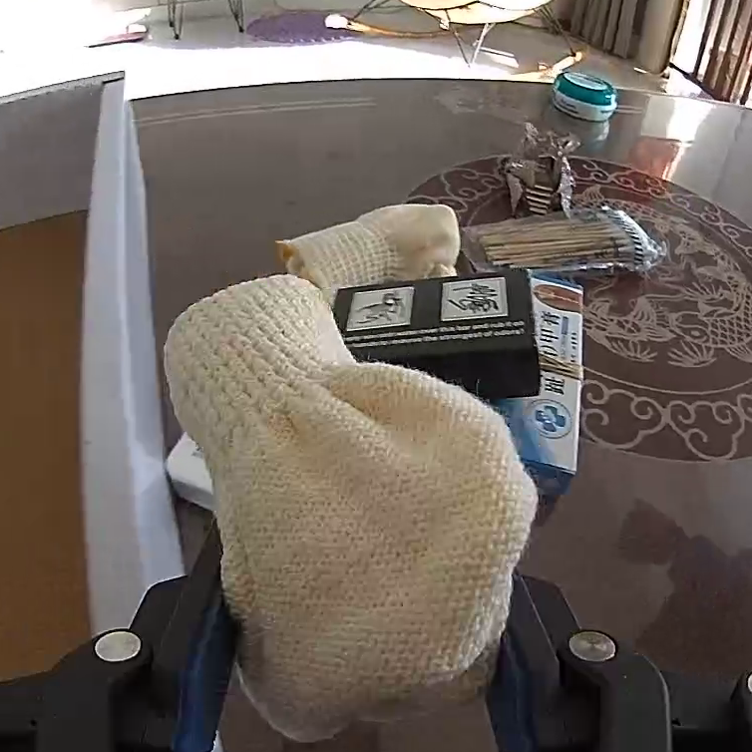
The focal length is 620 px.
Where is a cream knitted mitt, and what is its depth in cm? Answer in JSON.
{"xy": [376, 498], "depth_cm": 9.3}
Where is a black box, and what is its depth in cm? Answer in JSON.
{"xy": [465, 331], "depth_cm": 27.6}
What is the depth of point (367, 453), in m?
0.097
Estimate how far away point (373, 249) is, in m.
0.347
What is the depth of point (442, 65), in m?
2.085
